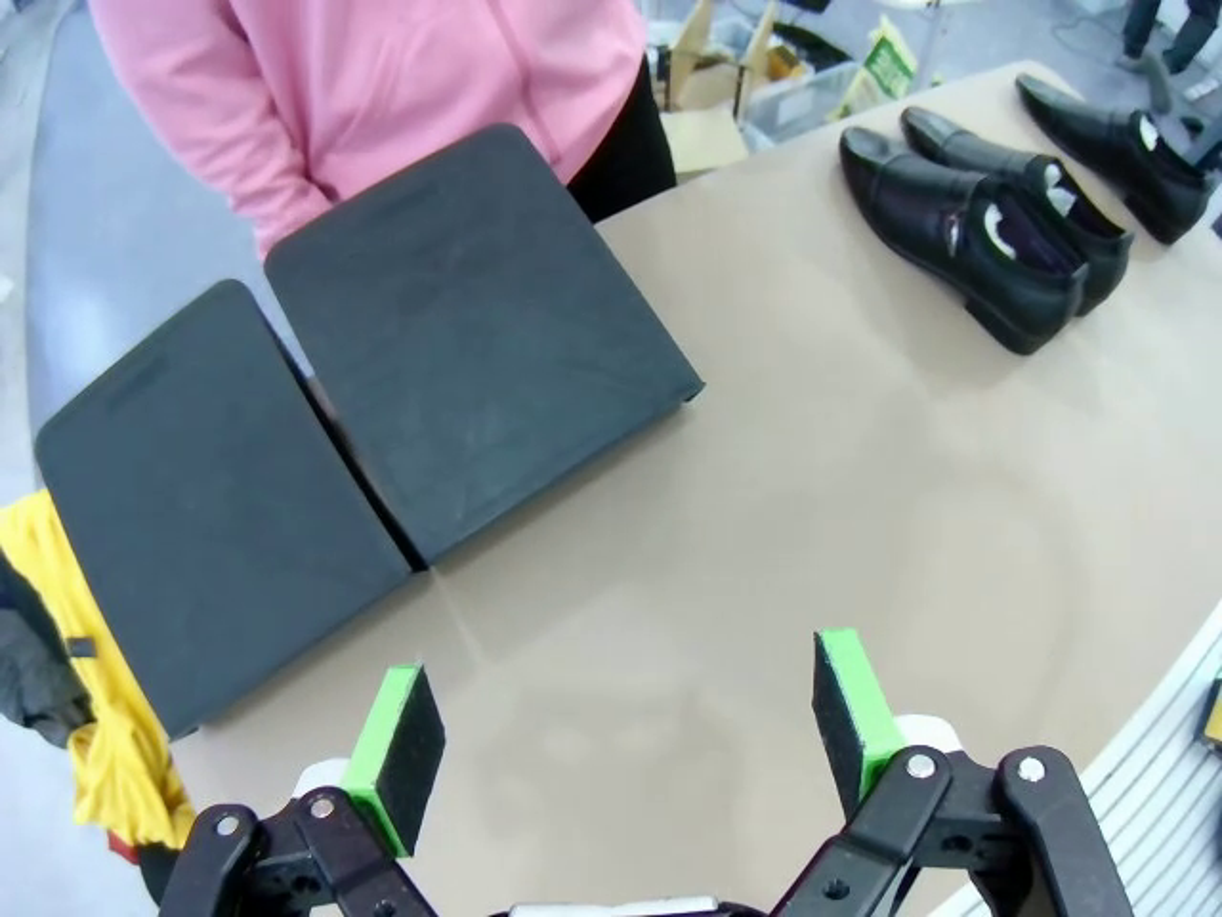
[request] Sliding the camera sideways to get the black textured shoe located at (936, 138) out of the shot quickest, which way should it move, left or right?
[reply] left
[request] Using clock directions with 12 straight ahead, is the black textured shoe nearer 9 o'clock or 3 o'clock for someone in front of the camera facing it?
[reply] 9 o'clock
